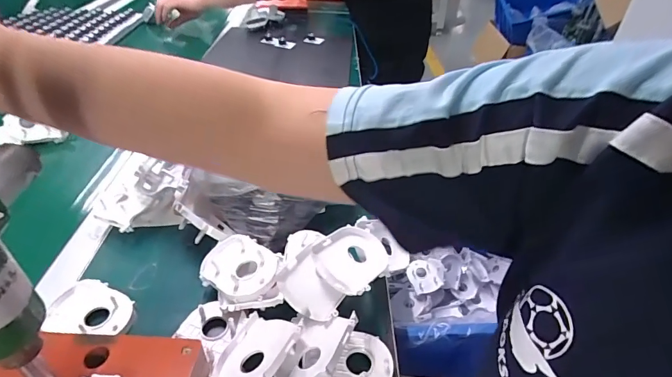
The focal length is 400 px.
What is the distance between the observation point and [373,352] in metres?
0.379

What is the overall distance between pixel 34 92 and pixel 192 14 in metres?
0.940

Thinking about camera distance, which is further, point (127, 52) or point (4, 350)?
point (127, 52)

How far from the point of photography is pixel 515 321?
0.720ft

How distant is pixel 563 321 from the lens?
7.56 inches

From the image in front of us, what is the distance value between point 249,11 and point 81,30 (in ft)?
1.529

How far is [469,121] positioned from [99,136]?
24.5cm

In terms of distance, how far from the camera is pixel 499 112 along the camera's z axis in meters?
0.212

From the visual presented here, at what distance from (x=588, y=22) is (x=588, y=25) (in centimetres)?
1.2

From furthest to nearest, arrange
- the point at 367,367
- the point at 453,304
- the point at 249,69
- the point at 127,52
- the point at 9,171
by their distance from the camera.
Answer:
the point at 249,69 > the point at 453,304 > the point at 367,367 > the point at 127,52 > the point at 9,171

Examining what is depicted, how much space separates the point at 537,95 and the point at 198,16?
3.573 ft

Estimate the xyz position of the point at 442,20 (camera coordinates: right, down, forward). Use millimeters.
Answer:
(666, -1054, 2507)

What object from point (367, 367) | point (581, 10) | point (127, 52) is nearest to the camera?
point (127, 52)

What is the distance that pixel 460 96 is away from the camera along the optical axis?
0.224 m

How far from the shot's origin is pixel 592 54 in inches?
7.83

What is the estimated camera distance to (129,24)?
1148 millimetres

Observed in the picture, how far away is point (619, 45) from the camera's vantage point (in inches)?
7.74

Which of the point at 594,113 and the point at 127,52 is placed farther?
the point at 127,52

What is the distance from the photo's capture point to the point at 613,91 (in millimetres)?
180

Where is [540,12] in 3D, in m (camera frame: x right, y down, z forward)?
(0.863, -0.743, 1.681)

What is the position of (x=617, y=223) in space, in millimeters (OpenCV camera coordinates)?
(131, 16, 184)

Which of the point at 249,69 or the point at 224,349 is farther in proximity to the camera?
the point at 249,69

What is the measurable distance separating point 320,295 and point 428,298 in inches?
20.37
